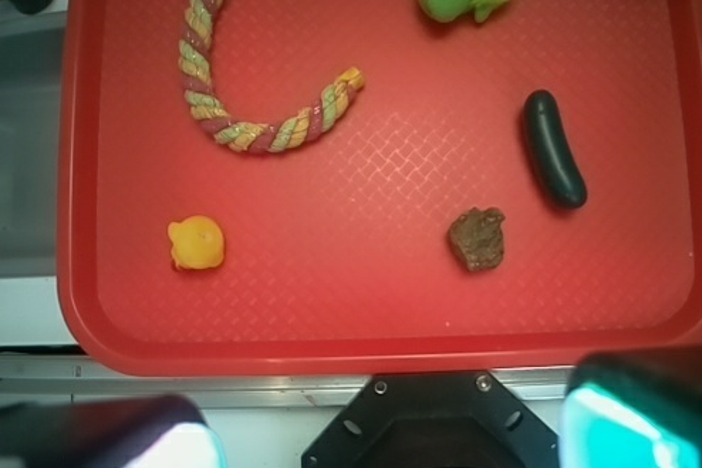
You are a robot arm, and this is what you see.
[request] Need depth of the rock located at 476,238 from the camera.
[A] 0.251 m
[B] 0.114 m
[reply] [A]
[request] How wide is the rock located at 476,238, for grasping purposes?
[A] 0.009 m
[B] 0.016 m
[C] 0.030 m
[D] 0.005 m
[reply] [C]
